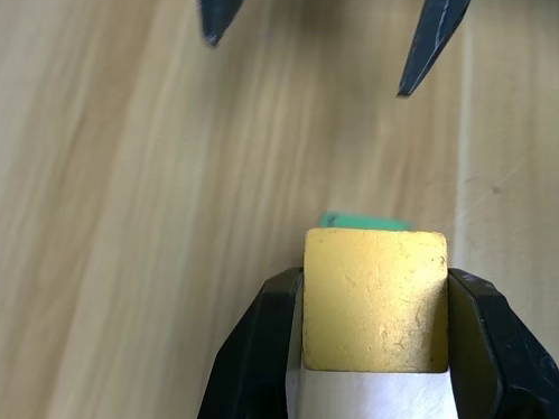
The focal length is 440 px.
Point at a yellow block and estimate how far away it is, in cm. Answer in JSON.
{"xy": [375, 284], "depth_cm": 11.7}
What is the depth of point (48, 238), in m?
0.270
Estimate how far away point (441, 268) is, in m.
0.119
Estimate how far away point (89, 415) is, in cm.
24.6
